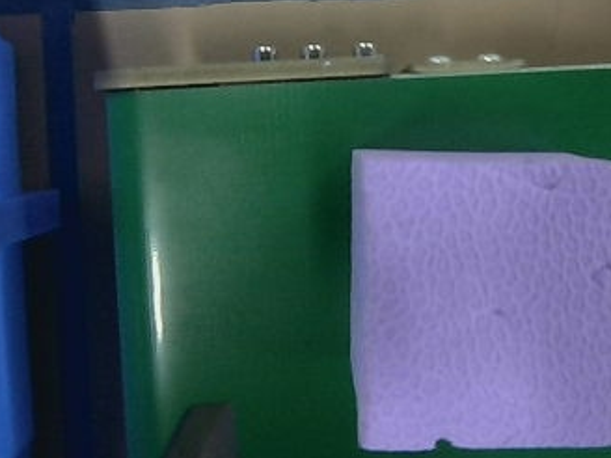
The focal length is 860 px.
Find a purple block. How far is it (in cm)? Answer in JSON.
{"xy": [488, 300], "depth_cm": 21.5}
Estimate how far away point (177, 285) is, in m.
0.230
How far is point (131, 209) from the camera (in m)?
0.229
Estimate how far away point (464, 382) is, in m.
0.215
